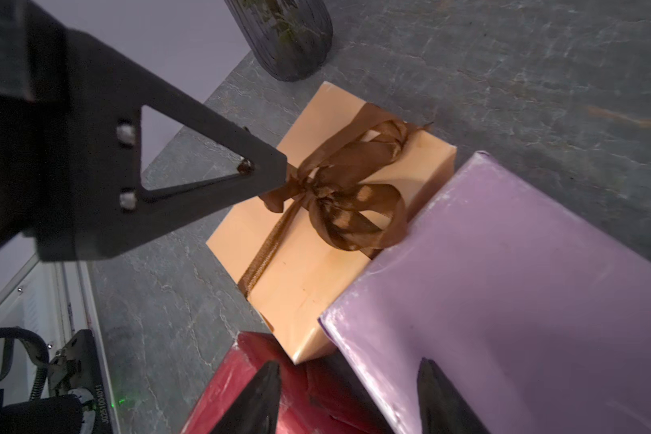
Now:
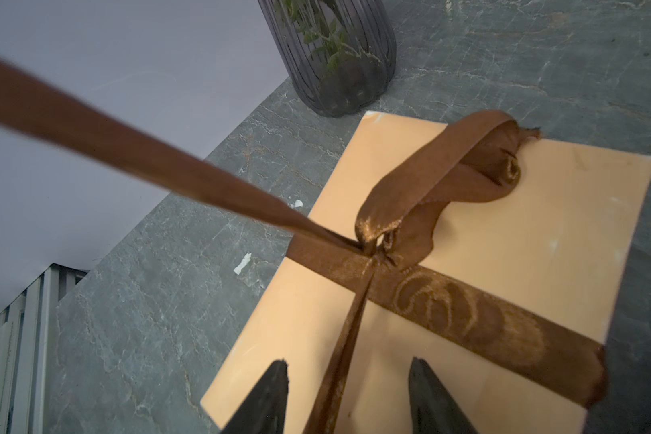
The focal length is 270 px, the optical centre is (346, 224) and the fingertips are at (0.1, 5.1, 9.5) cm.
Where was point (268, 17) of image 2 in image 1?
[230, 5]
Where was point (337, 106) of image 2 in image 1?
[289, 73]
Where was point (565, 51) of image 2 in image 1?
[442, 30]
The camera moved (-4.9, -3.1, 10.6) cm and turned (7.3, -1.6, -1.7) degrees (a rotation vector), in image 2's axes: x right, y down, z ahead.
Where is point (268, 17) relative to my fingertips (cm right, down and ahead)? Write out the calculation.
Same point in image 1: (230, 5)
Lens distortion: small, but non-square pixels can throw off triangulation
Depth by eye: about 21.0 cm
Right of the camera: about -6.1 cm
Down from the camera: about -15.0 cm
Offset = (right, down, depth) - fingertips = (-6.1, -15.0, 21.0) - (0.1, 5.1, 9.5) = (-6.2, -20.1, 11.5) cm
If I closed now, would that point be between the fingertips? no
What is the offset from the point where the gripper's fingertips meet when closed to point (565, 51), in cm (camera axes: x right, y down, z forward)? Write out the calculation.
Same point in image 1: (442, 30)
Lens distortion: small
Corrected for the turn = (442, 30) rotated by (-7.3, 1.6, 1.7) degrees = (448, 79)
Parallax in x = 448 - 565 = -117 px
Pixels from centre = 448 - 346 = 102 px
Depth = (focal length * move right - pixels from centre * move ahead) / parallax = (270 * (-4.9) - 102 * 10.6) / (-117) = (-1323 - 1081.2) / (-117) = -2404.2 / (-117) = 20.5 cm
Right of the camera: about 16.7 cm
Down from the camera: about -12.2 cm
Offset = (right, down, depth) - fingertips = (16.7, -12.2, 20.5) - (0.1, 5.1, 9.5) = (16.6, -17.3, 11.0) cm
If I closed now, would that point be between the fingertips? no
